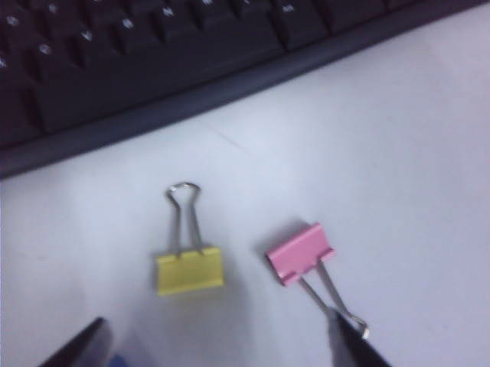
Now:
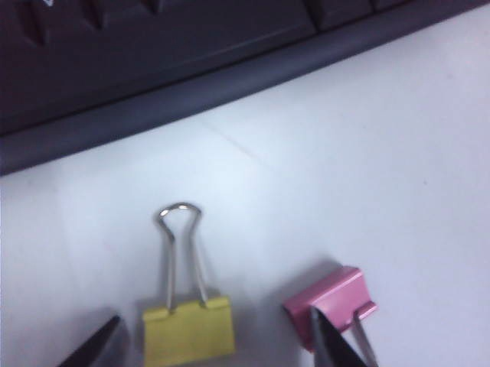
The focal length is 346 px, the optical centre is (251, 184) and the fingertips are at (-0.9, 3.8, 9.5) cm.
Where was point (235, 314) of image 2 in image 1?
[224, 259]
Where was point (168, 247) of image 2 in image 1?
[175, 214]
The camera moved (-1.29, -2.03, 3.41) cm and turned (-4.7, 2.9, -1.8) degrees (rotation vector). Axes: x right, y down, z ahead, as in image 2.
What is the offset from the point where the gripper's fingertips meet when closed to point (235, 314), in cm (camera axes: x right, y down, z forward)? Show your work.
Match in image 1: (224, 259)
Lens distortion: small
Without the rotation = (224, 259) rotated by (4.7, -2.9, 1.8) degrees = (205, 229)
Shift in y = 229 − 314 = -85 px
Pixels from centre = 229 − 184 = 45 px
Depth = (focal length × move down − pixels from centre × move ahead) ÷ shift = (346 × (-2.03) − 45 × 3.41) ÷ (-85) = (-702.38 − 153.45) ÷ (-85) = -855.83 ÷ (-85) = 10.1 cm
Right of the camera = (x − centre x) × depth ÷ focal length = (235 − 251) × 10.1 ÷ 346 = -0.5 cm
Down from the camera = (y − centre y) × depth ÷ focal length = (314 − 184) × 10.1 ÷ 346 = 3.8 cm
From the fingertips = (right, down, depth) − fingertips = (-0.5, 3.8, 10.1) − (-0.9, 3.8, 9.5) = (0.4, 0.0, 0.6) cm
Between the fingers? maybe
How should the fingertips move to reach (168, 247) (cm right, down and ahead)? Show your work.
Match in image 1: (175, 214)
Lens distortion: small
Without the rotation = (175, 214) rotated by (4.7, -2.9, 1.8) degrees = (156, 183)
Shift in y = 183 − 247 = -64 px
Pixels from centre = 183 − 184 = -1 px
Depth = (focal length × move down − pixels from centre × move ahead) ÷ shift = (346 × (-2.03) − (-1) × 3.41) ÷ (-64) = (-702.38 − (-3.41)) ÷ (-64) = -698.97 ÷ (-64) = 10.9 cm
Right of the camera = (x − centre x) × depth ÷ focal length = (168 − 251) × 10.9 ÷ 346 = -2.6 cm
Down from the camera = (y − centre y) × depth ÷ focal length = (247 − 184) × 10.9 ÷ 346 = 2.0 cm
From the fingertips = (right, down, depth) − fingertips = (-2.6, 2.0, 10.9) − (-0.9, 3.8, 9.5) = (-1.7, -1.8, 1.4) cm
Between the fingers? no
